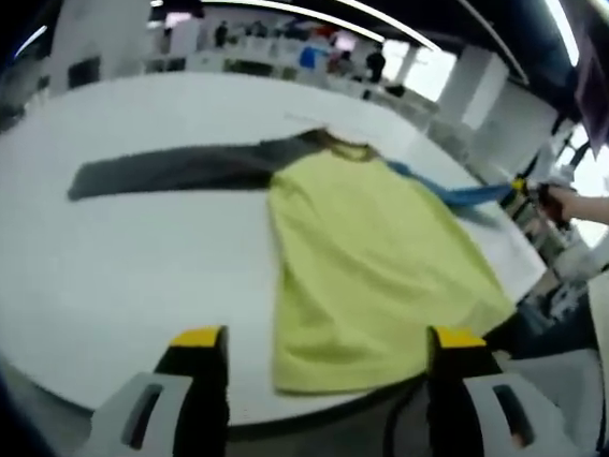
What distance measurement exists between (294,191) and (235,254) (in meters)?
0.118

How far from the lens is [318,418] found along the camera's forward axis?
0.395 feet

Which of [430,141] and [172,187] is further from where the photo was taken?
[430,141]

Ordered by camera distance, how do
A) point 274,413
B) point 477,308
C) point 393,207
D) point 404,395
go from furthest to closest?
point 393,207 → point 477,308 → point 404,395 → point 274,413

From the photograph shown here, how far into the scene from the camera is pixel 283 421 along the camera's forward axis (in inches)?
4.48

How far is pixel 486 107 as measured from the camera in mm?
2912

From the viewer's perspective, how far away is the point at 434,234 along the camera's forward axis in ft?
1.041

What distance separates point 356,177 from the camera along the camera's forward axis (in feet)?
1.215

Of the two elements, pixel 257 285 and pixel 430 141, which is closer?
pixel 257 285

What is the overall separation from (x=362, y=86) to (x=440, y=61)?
12.343 feet

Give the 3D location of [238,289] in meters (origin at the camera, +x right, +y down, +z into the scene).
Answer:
(-0.056, 0.051, 0.183)

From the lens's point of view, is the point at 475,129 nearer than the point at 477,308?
No

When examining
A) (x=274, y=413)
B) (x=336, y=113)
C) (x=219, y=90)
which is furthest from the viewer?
(x=336, y=113)

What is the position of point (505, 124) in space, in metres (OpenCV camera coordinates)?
(3.978, -2.162, 2.894)

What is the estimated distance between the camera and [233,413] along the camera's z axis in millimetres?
109

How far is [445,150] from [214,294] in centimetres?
385.6

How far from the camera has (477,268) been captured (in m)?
0.279

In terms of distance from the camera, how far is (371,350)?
16.4 cm

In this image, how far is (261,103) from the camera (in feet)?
1.849

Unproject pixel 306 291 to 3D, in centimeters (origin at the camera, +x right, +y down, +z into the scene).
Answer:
(0.1, 5.3, 18.9)

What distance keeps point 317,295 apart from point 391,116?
110.2 cm

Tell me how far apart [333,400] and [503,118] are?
542.5 centimetres

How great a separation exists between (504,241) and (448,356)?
543 mm
